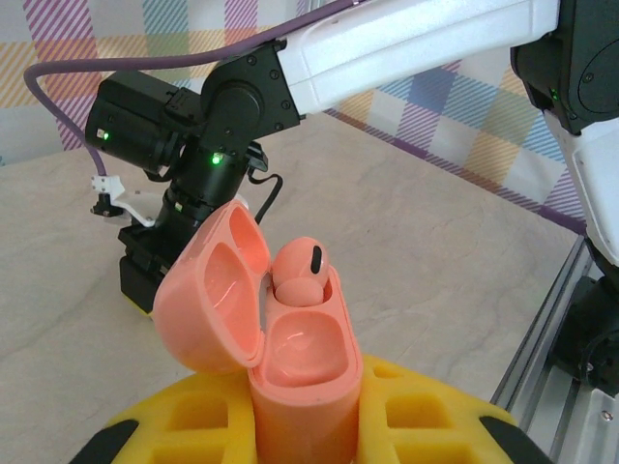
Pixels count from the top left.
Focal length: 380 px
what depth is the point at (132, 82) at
28.7 centimeters
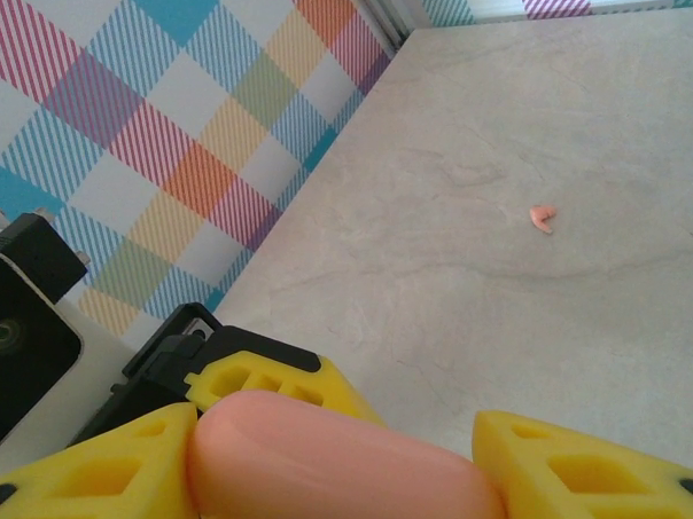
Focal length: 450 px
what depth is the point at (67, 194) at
57.9 centimeters
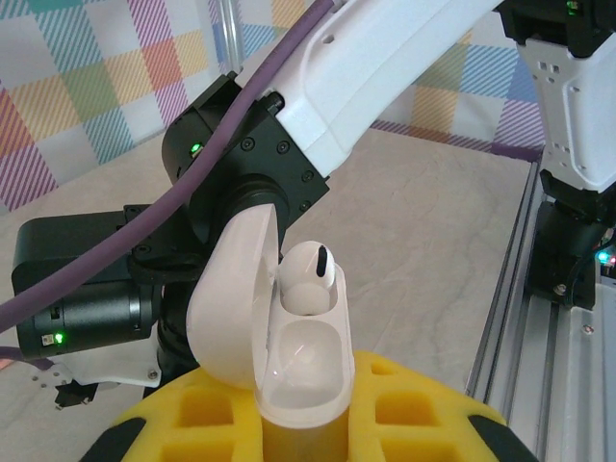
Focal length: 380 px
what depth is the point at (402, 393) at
6.8 centimeters
